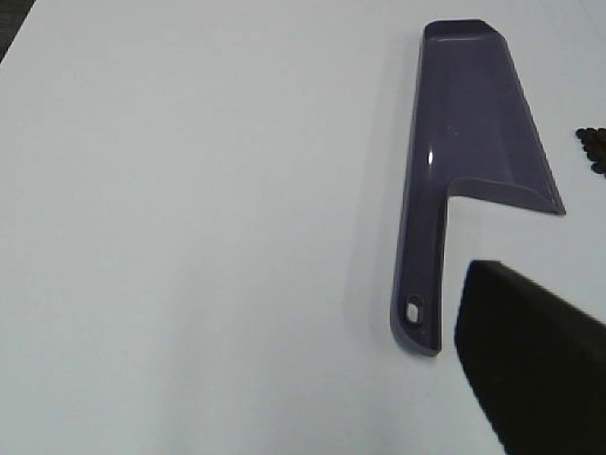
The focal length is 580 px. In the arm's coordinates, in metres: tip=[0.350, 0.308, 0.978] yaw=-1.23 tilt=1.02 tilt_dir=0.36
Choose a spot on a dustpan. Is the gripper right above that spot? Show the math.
Dustpan: at (466, 161)
Spot straight below the gripper: below the picture
Offset right in the picture ≈ 0.185 m
Offset up in the picture ≈ 0.220 m
Picture right, in the arm's axes = (cos(yaw), sin(yaw)) = (cos(-1.23), sin(-1.23)) = (0.334, -0.942)
Picture up, in the arm's axes = (-sin(yaw), cos(yaw)) = (0.942, 0.334)
Move = offset right × picture right + offset up × picture up = 0.185 × (0.334, -0.942) + 0.220 × (0.942, 0.334) = (0.269, -0.101) m
Target = tip + move = (0.350, 0.308) + (0.269, -0.101) = (0.619, 0.207) m
Length of the move = √(0.269² + (-0.101)²) = 0.287 m
Lined up (within 0.02 m)? 0.287 ≥ 0.02, so no
